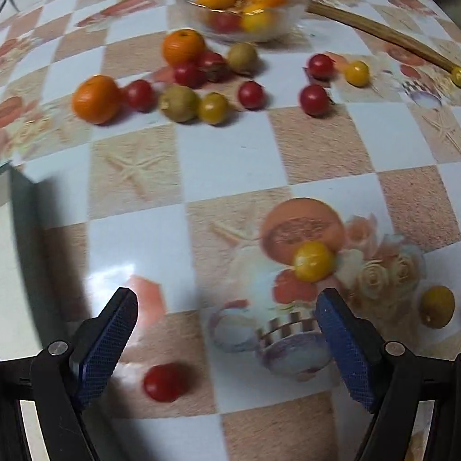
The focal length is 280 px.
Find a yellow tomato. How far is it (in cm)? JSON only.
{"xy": [313, 261], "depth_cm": 13.9}
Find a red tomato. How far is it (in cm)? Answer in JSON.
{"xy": [164, 381], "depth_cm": 12.1}
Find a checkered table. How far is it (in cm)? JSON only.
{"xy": [237, 143], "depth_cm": 18.3}
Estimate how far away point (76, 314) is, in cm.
14.8
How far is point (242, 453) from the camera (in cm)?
12.0
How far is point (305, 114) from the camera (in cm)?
19.1
